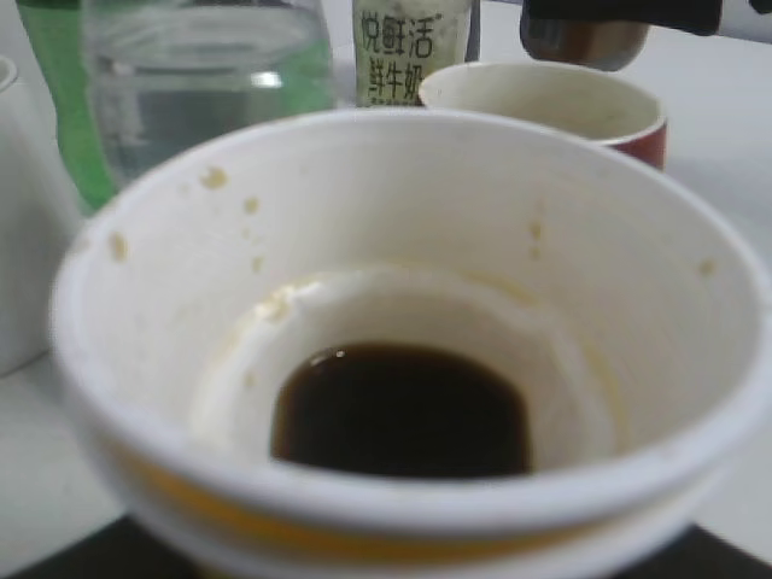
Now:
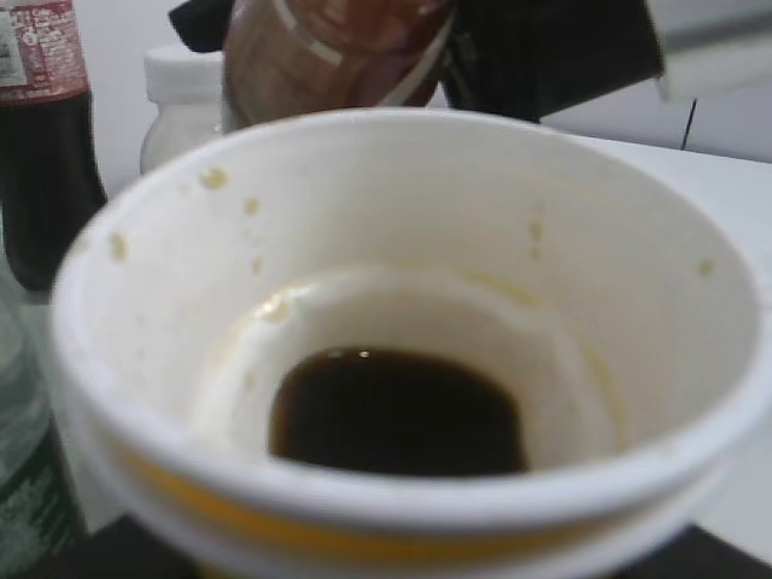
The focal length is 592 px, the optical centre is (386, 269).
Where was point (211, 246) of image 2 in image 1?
moved
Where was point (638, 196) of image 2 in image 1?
moved
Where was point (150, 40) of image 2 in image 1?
out of view
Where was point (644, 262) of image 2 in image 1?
moved
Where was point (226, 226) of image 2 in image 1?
moved
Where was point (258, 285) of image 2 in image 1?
moved
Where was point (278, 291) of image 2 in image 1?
moved
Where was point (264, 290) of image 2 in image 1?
moved
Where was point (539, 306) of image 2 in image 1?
moved
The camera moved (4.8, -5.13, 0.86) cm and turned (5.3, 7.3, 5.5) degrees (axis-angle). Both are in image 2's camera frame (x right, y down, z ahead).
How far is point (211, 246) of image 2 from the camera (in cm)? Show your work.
In image 1: it moved, so can't triangulate
Depth by eye ≈ 8.3 cm
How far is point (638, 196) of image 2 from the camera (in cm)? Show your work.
In image 1: it moved, so can't triangulate
Depth by eye ≈ 8.1 cm
